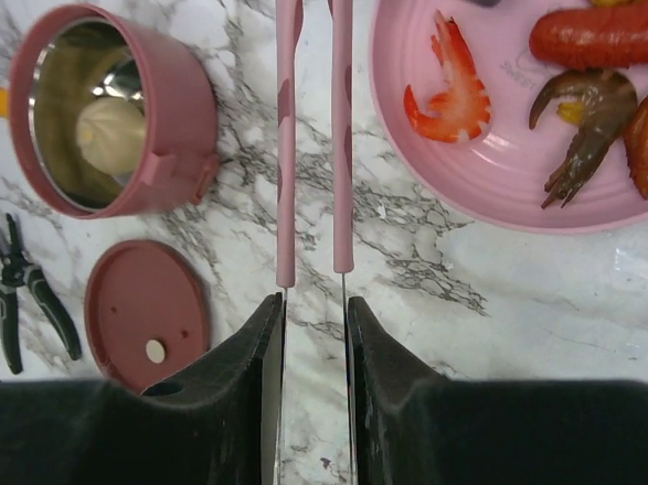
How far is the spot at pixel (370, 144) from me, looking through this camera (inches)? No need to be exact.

11 in, roughly.

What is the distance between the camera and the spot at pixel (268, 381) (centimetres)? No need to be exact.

Roughly 10 cm.

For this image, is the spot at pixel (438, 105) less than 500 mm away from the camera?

Yes.

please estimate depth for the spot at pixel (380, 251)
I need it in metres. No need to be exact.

Approximately 0.29 m.

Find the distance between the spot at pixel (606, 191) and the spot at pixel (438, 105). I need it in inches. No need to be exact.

Estimated: 4 in.

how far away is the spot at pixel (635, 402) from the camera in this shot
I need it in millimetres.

It's 31 mm away.

